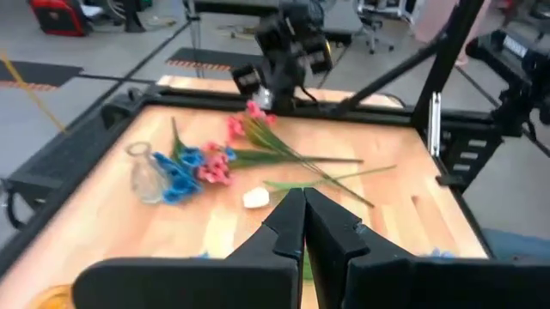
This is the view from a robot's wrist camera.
Q1. what's the gap in depth from the surface at (317, 112) to the surface at (507, 194)
Give it in m.
A1. 1.09 m.

Q2. Which object has the greater depth, the surface at (535, 198) or the surface at (98, 64)?
A2. The surface at (98, 64).

Q3. Say which is more distant from the camera: the surface at (259, 136) or the surface at (23, 45).
A3. The surface at (23, 45).

Q4. Guess how far the surface at (219, 145) is from the lens. Give it in m.
A4. 0.63 m.

Q5. Now find how far the surface at (535, 198) is from the surface at (507, 194). Give it in m.
A5. 0.17 m.

